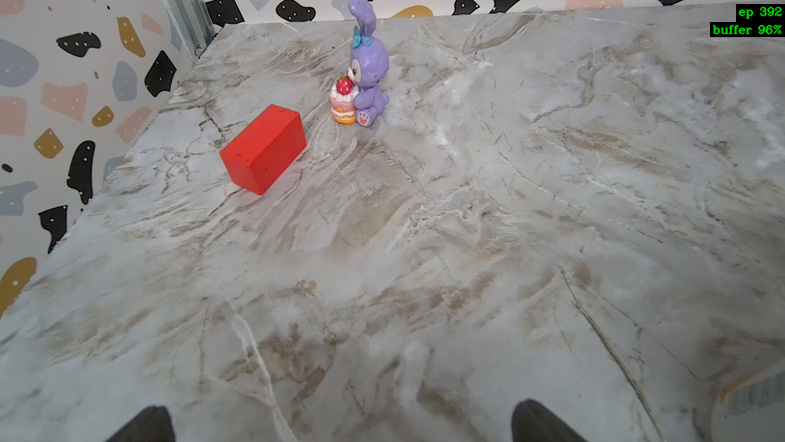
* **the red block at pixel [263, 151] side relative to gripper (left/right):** left
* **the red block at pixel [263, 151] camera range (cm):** 23.3
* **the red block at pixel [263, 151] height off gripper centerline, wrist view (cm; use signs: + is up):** 2.2
